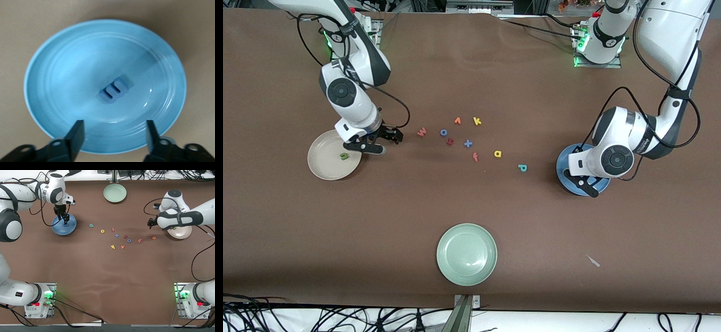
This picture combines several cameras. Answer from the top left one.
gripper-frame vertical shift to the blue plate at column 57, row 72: 2.2 inches up
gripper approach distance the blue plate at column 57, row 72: 1.0 inches
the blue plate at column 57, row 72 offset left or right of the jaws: 2.8 inches to the left
